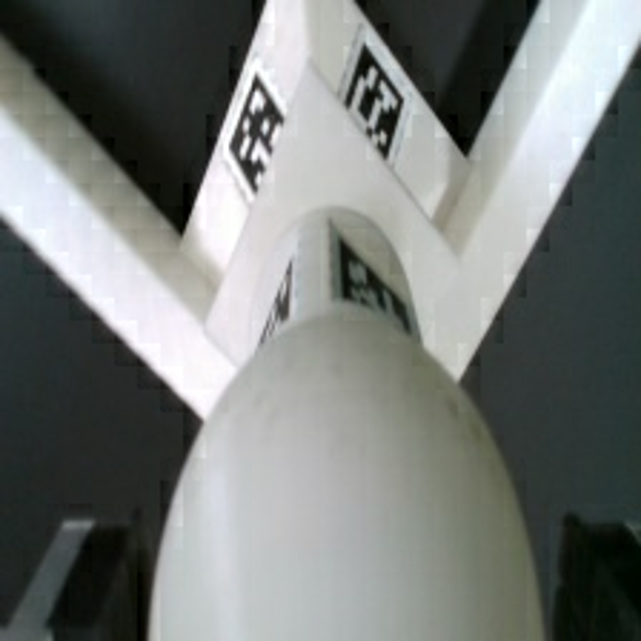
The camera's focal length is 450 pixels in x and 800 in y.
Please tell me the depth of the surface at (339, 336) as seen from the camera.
0.07m
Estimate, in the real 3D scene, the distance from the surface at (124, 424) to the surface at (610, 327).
0.23m
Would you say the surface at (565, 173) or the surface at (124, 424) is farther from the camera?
the surface at (124, 424)
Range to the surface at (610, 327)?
0.21m
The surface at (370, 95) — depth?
0.16m
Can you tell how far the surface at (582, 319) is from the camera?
0.21m
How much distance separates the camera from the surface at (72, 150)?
0.16m
